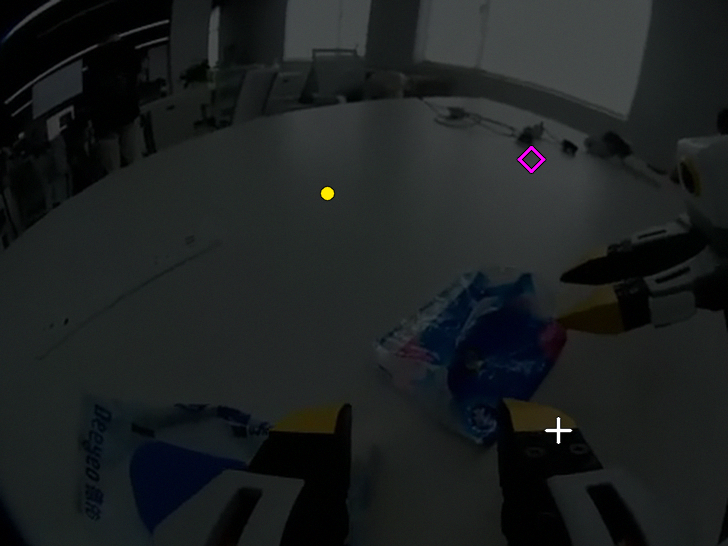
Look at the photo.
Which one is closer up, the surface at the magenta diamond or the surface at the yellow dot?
the surface at the yellow dot
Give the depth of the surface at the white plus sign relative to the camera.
around 7 cm
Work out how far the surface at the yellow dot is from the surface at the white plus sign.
around 39 cm
